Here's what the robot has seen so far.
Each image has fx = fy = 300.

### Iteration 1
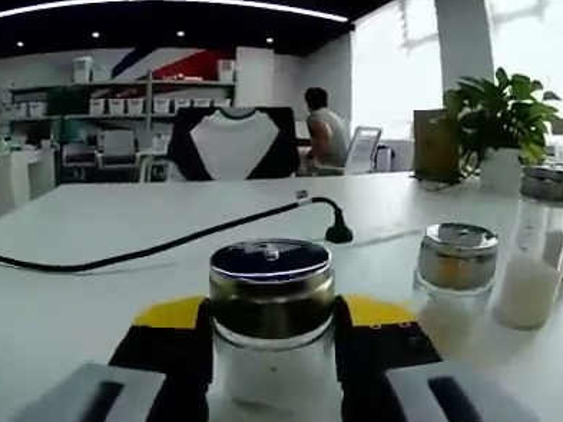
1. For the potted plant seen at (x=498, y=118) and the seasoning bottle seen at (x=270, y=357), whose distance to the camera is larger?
the potted plant
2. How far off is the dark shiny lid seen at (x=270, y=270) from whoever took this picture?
9.7 cm
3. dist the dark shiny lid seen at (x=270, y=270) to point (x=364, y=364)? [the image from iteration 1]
4.3 cm

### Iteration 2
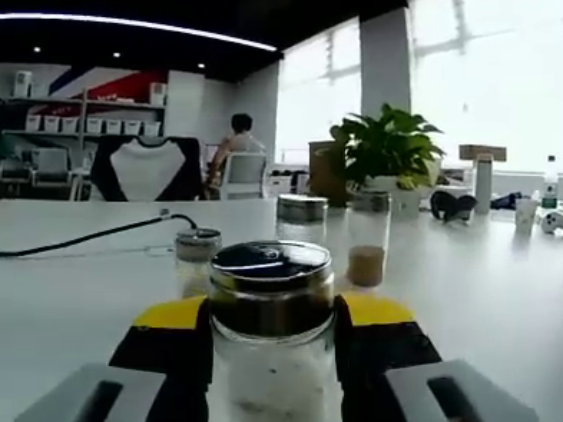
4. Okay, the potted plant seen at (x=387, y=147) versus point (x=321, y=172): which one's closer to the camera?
the potted plant seen at (x=387, y=147)
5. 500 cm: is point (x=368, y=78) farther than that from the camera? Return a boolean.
false

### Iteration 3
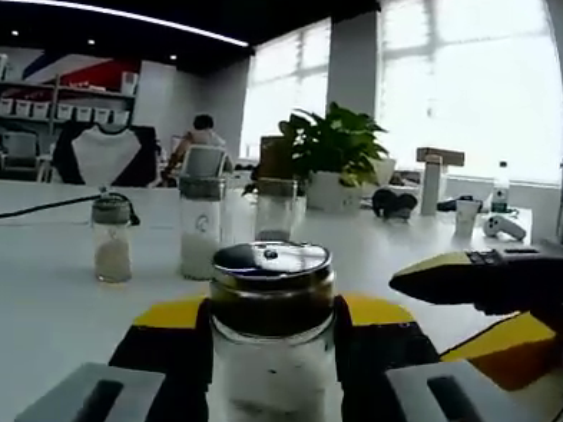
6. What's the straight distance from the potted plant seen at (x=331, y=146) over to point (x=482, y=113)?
168.0 cm
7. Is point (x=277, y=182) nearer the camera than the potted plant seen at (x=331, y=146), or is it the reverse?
point (x=277, y=182)
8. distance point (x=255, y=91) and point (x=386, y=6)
230.1 cm
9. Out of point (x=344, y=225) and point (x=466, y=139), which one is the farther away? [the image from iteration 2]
point (x=466, y=139)
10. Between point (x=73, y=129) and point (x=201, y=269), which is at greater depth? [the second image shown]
point (x=73, y=129)
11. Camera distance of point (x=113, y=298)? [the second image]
29.3 cm
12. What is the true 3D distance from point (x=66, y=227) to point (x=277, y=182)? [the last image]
38.6 cm
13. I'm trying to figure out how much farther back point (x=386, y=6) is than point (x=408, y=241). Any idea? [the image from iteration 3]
173.2 cm
